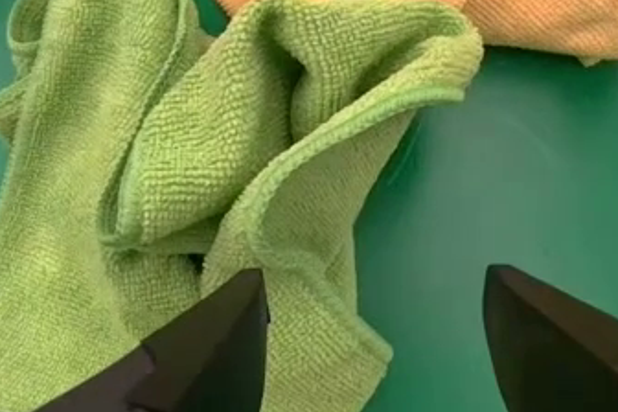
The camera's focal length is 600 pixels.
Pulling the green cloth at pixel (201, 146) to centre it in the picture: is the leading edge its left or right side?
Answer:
right
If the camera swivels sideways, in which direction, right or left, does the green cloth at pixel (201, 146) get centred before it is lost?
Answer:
left
